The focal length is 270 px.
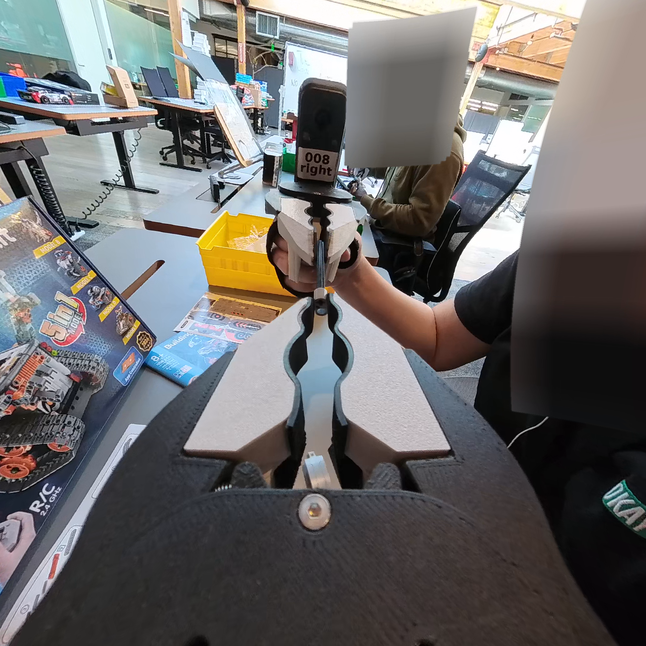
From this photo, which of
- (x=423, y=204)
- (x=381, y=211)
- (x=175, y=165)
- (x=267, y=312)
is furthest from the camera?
(x=175, y=165)

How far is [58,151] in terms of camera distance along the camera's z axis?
137.92 inches

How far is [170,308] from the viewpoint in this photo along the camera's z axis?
1.730 feet

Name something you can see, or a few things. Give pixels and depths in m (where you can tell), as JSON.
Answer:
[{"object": "pale grey bush", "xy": [319, 293]}, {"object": "blue kit box", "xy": [52, 349], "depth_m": 0.280}, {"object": "thin dark axle", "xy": [320, 269], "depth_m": 0.159}, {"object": "grey table", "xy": [168, 279], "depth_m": 0.599}]

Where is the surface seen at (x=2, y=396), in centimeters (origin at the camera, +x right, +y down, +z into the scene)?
(-27.8, 6.4, 23.5)

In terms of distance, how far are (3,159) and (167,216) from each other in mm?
1365

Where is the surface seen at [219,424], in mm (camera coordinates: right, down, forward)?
(-27, 26, 71)

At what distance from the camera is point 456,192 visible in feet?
4.595

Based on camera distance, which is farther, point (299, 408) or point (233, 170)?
point (233, 170)

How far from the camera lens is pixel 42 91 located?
5.785ft

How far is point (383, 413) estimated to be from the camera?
7.3 centimetres

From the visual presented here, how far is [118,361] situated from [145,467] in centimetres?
37.0

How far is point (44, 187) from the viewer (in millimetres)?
1715

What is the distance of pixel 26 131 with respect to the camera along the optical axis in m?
1.445

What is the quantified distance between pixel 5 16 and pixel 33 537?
621.7cm

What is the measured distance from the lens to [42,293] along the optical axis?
0.282 m

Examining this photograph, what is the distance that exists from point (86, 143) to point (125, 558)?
5.882 meters

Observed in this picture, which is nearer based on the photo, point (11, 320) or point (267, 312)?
point (11, 320)
